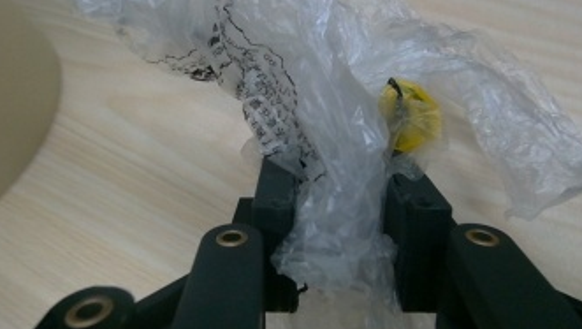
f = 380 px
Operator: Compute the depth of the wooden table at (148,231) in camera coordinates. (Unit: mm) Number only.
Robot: 148
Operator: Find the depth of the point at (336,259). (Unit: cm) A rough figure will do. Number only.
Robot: 8
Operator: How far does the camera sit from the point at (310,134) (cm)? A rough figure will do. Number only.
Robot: 9
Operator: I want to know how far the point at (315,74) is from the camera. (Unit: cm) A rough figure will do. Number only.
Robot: 9
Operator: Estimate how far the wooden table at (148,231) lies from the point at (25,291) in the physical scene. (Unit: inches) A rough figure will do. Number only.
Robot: 2
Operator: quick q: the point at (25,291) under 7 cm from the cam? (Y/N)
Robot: N.
